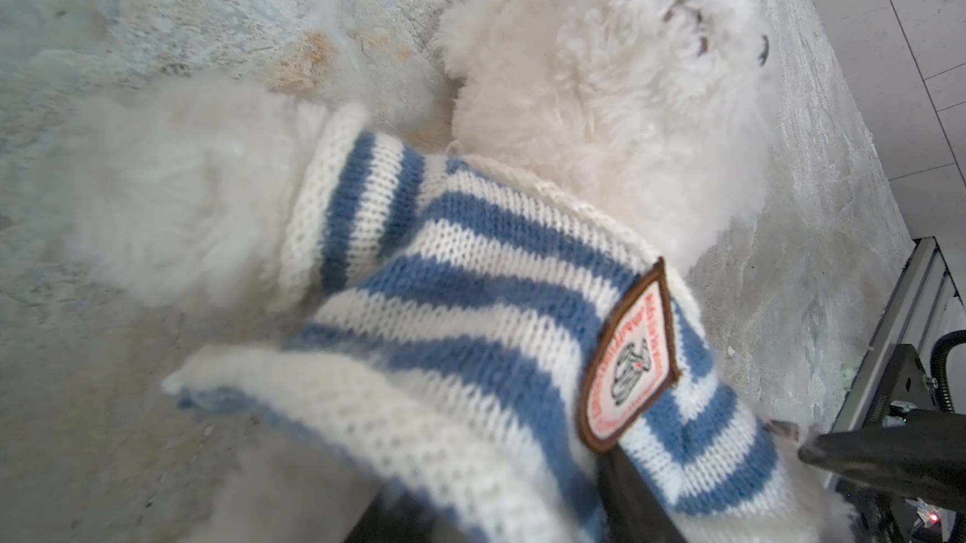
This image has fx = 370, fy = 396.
how to center the jaws on the blue-and-white striped knitted sweater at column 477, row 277? left or right, up or down, how much
Answer in inches.
left 0.2 inches, up 1.8 inches
